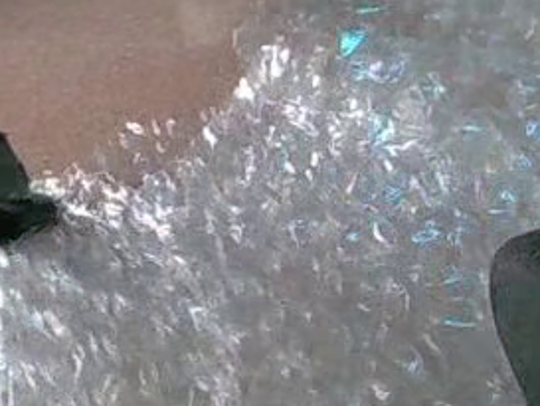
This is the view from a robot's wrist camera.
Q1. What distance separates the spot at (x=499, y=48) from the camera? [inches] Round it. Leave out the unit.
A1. 6

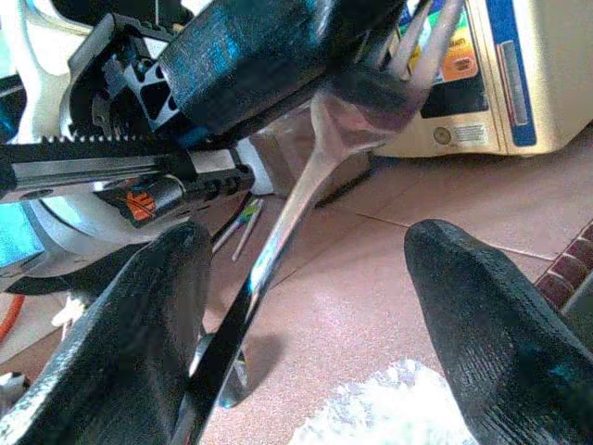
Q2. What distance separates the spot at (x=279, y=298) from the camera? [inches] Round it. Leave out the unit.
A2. 13

